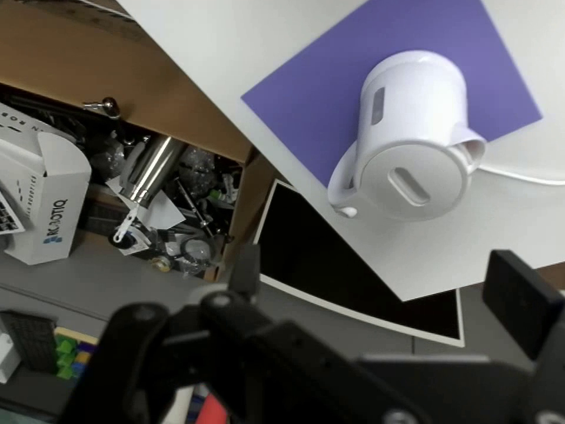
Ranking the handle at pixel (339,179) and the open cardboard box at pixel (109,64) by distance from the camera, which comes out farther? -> the open cardboard box
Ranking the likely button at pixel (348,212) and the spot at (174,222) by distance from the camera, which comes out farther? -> the spot at (174,222)
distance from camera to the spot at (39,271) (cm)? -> 131.9 centimetres
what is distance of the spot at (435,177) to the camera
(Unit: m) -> 0.447 metres
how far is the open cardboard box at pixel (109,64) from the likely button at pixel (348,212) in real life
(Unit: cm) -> 88.1 centimetres
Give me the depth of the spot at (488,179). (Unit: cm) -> 65.1 centimetres
